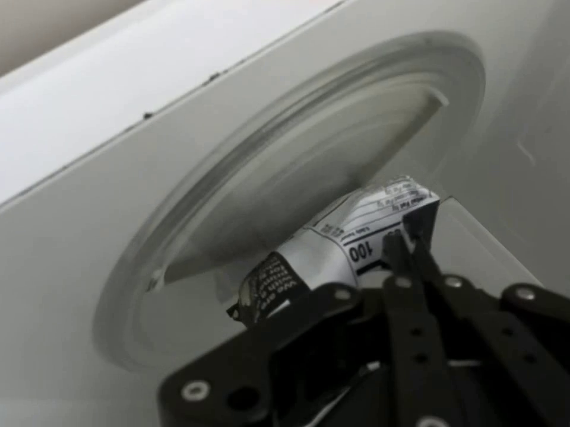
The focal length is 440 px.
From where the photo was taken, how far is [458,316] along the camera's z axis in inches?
4.10

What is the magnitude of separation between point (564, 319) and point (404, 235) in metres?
0.066

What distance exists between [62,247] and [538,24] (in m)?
0.262

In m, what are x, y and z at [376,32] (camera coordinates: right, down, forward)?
(0.033, -0.066, 0.156)

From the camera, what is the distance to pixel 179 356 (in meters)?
0.308

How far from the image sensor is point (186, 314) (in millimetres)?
263

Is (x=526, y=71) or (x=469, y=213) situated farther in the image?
(x=469, y=213)

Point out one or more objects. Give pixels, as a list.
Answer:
- black packet [318, 254]

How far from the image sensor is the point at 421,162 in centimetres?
30.9

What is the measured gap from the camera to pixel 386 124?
22.6 cm

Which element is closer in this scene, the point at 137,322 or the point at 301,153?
the point at 301,153

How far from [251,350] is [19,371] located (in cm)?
14.2

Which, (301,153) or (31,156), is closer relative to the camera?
(31,156)

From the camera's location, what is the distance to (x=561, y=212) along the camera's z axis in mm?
324

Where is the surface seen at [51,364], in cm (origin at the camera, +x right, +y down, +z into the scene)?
(-10.3, 6.7, 20.2)

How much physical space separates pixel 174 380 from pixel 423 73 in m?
0.177

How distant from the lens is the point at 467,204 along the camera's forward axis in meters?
0.434

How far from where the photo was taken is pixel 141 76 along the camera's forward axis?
0.413ft
